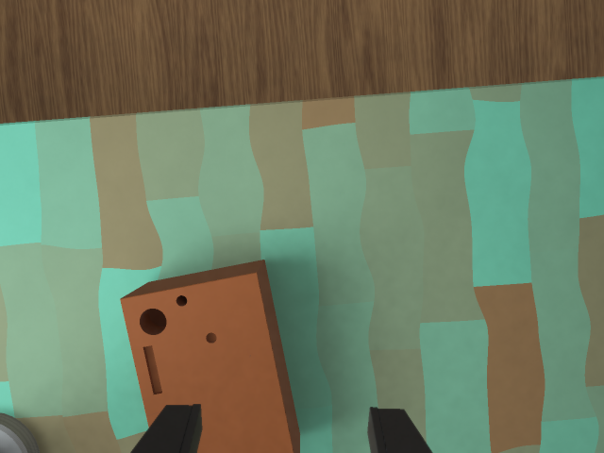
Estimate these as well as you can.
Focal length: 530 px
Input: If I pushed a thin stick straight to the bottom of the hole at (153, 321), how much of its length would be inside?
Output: roughly 26 mm
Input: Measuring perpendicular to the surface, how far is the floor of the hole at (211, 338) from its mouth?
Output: roughly 5 mm
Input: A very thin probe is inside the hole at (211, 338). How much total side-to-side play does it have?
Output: roughly 8 mm
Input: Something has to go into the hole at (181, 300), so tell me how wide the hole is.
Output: roughly 8 mm
